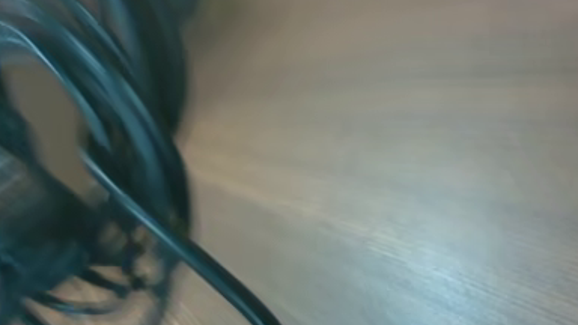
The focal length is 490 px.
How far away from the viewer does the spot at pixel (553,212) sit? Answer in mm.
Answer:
256 mm
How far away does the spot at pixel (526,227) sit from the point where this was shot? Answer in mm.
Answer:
262 mm
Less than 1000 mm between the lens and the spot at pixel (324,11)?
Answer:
yes
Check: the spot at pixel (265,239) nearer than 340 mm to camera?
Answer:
no
